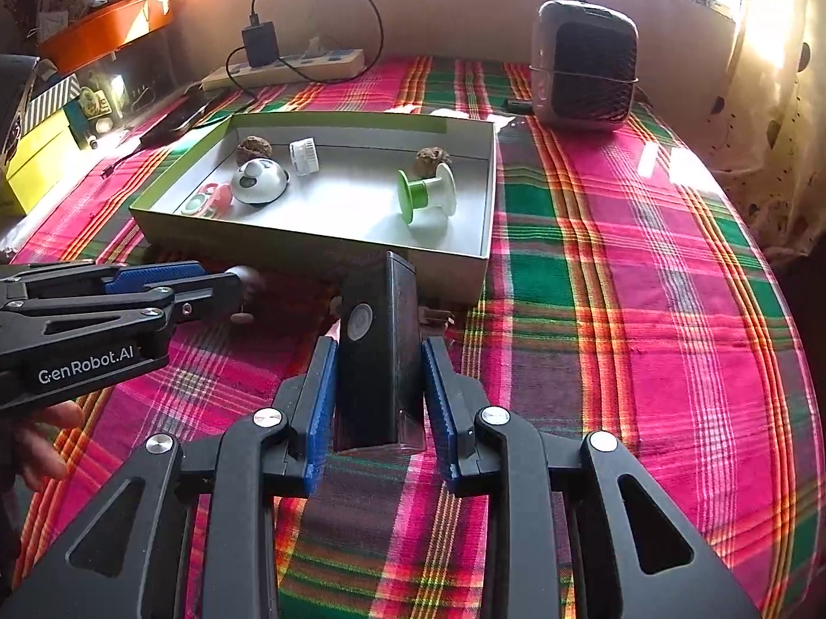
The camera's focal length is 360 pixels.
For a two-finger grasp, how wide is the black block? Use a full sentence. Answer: The width of the black block is 2.6 cm.
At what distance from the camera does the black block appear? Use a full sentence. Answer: The camera sees the black block at a depth of 10.3 cm.
